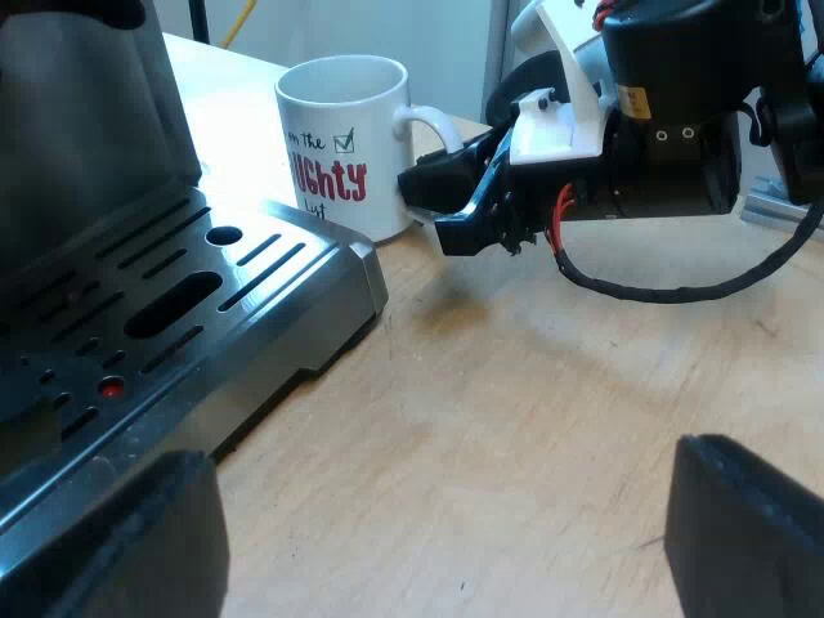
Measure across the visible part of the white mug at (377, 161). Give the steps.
Real size ≈ 11.7 cm
Endpoints: (357, 55), (392, 236)
Size in the image = √((392 - 357)² + (236 - 55)²) = 184 px
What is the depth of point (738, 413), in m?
0.41
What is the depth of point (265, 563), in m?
0.33
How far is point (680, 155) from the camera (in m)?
0.34
